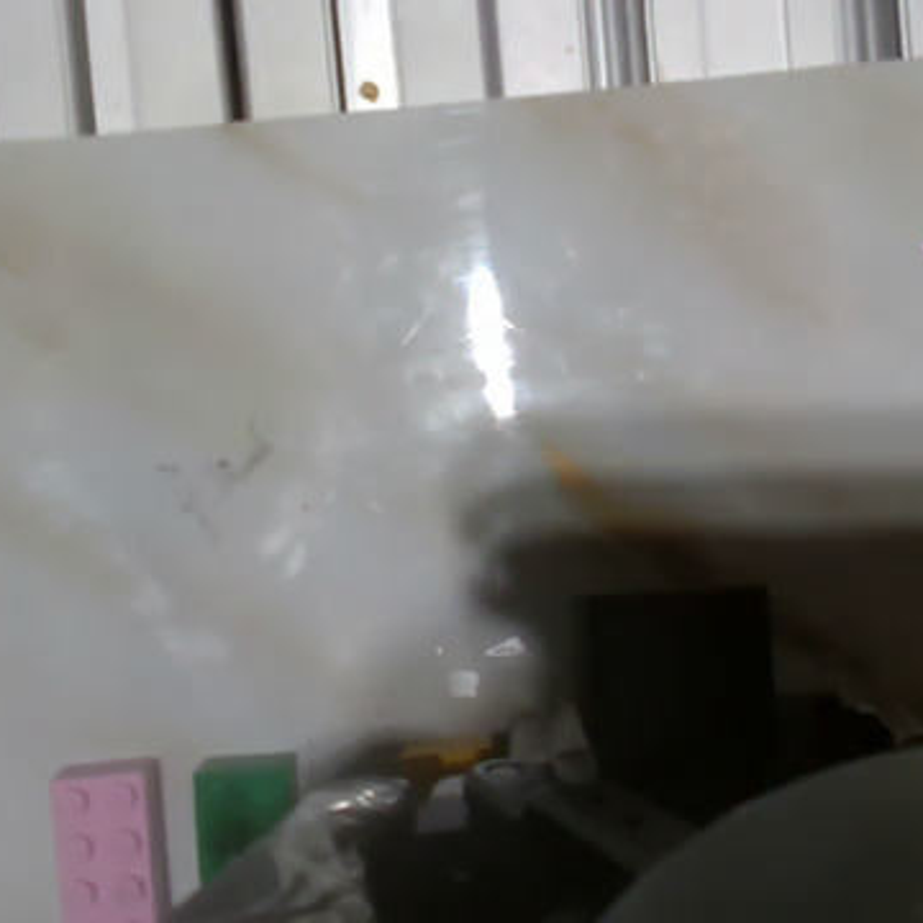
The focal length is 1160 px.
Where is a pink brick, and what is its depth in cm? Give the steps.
Location: (106, 793)
Opposite edges: (58, 848), (163, 839)
Span in pixels = sqrt((163 - 58)**2 + (848 - 839)**2) = 105 px
Real span ~ 1.7 cm
Distance from the camera = focal length * real span / span in pixels = 1160 * 1.7 / 105 = 18.8 cm
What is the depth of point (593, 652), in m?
0.204
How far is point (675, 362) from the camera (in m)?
0.206
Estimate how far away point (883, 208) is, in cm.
20.6
